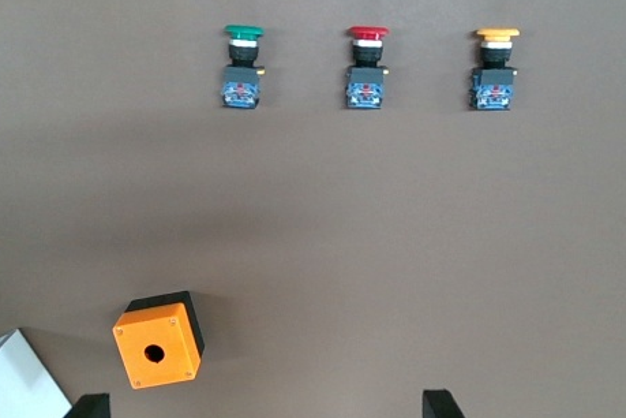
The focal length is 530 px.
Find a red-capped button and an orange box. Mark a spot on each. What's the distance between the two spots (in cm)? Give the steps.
Red-capped button: pixel (360, 32), depth ≈ 50.0 cm
Orange box: pixel (157, 335), depth ≈ 55.4 cm
Offset in the image plane ≈ 36.5 cm
Depth offset = 55.4 - 50.0 = 5.4 cm
Total distance = √(offset in the image plane² + depth offset²) = √(36.5² + 5.4²) = 36.9 cm
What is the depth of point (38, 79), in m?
0.540
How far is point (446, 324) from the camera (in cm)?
61.7
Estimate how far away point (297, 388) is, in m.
0.642
